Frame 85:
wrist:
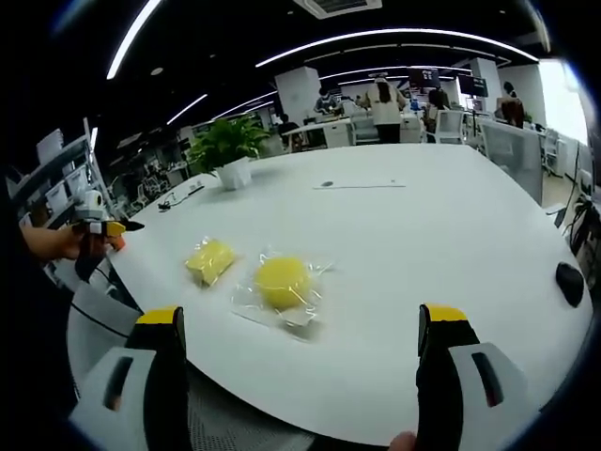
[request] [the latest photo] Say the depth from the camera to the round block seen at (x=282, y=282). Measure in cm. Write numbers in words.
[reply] twenty-seven centimetres
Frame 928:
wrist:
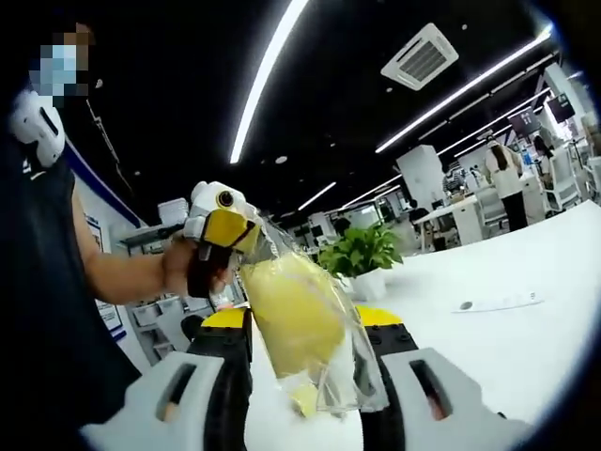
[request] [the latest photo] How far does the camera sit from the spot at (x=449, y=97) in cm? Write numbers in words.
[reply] two hundred twenty centimetres
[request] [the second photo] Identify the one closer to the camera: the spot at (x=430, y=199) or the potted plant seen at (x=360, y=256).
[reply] the potted plant seen at (x=360, y=256)
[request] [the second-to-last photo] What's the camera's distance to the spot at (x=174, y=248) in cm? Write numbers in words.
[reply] fifty-three centimetres
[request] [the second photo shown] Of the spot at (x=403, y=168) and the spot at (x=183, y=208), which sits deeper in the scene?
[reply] the spot at (x=403, y=168)
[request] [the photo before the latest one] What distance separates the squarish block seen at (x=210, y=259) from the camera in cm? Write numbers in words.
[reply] thirty-six centimetres
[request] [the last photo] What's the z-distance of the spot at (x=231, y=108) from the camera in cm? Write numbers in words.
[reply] two hundred two centimetres
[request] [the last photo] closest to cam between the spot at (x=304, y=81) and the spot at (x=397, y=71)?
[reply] the spot at (x=397, y=71)
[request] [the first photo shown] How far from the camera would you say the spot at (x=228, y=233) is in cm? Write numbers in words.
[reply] fifty-two centimetres
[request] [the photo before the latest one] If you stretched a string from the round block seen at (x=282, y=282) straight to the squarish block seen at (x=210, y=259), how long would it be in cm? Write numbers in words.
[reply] eighteen centimetres
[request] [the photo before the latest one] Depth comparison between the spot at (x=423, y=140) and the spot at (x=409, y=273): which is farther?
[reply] the spot at (x=423, y=140)
